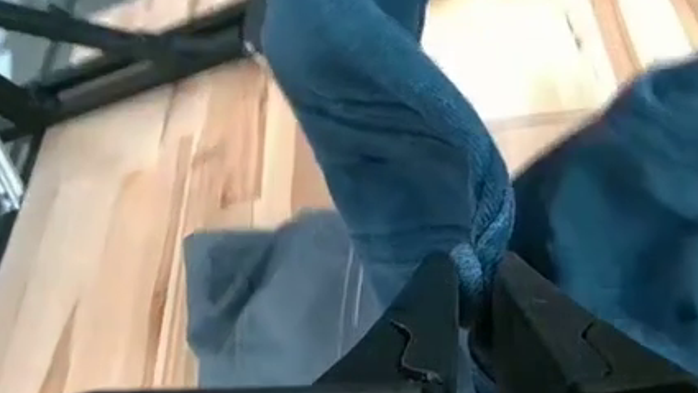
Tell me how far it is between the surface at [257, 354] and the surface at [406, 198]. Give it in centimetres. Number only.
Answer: 24
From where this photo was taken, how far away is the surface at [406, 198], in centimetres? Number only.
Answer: 14
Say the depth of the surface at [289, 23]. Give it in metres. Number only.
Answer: 0.13
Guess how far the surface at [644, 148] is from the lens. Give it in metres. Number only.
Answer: 0.23
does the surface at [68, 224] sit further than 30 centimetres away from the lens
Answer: Yes
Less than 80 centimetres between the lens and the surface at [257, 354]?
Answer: Yes
